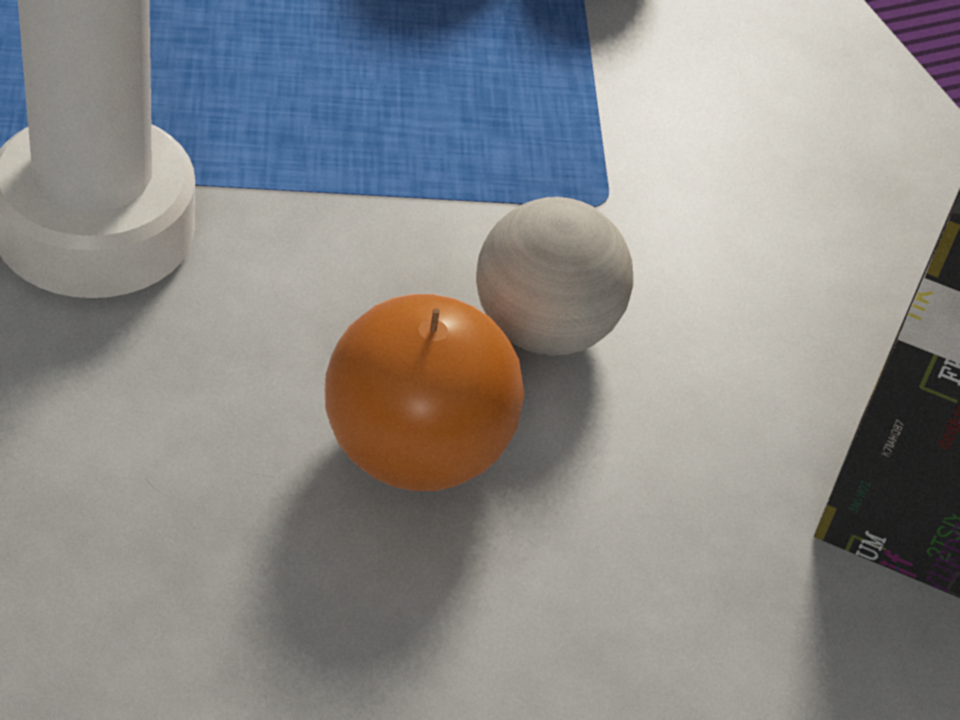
[INFO] lens-to-ball near (555, 276) distance (cm): 70.4
[INFO] the ball near (555, 276) ↔ the spot at pixel (630, 267) distance (cm): 3.7
[INFO] distance from the spot at pixel (722, 630) to the spot at pixel (581, 308) (cm): 13.4
[INFO] the spot at pixel (63, 17) distance to camera (cm): 65.3
[INFO] the spot at pixel (581, 308) camera range (cm): 70.9
